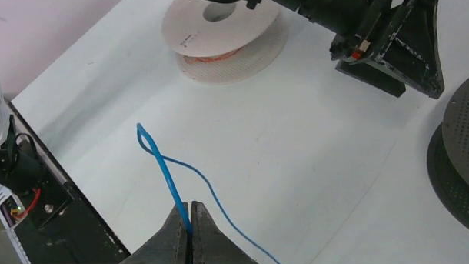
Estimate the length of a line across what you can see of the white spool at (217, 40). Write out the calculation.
Actual size ≈ 19.3 cm
Opposite edges: (165, 38), (284, 44)
Size in the image = sqrt((284 - 165)^2 + (44 - 38)^2) = 119 px
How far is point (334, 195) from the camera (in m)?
0.393
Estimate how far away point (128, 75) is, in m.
0.626
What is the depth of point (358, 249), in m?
0.358
